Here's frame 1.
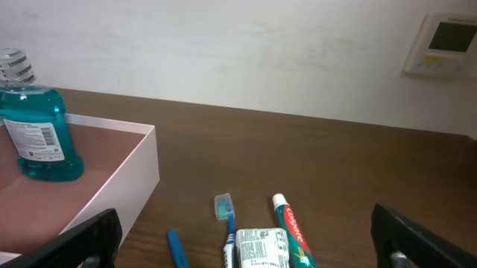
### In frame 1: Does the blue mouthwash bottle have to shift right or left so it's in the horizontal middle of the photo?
right

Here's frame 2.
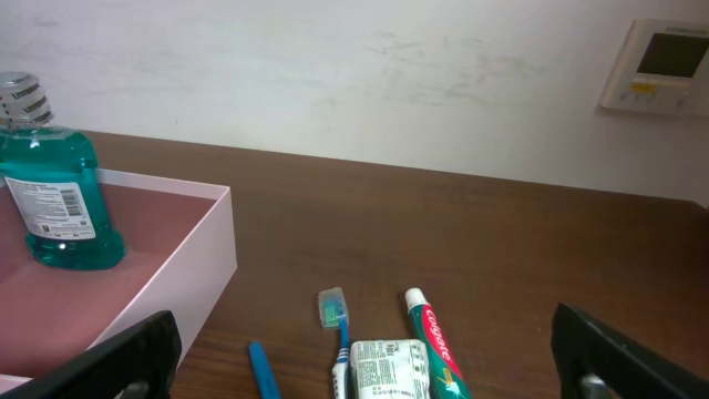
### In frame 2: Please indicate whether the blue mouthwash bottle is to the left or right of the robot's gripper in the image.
left

